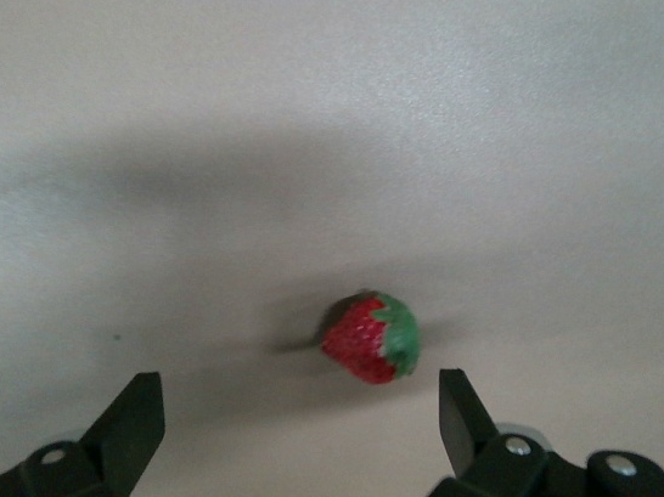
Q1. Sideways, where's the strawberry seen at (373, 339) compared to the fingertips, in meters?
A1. It's 0.026 m right.

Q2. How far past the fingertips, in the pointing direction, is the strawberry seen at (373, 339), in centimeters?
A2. That'd be 1.1 cm.

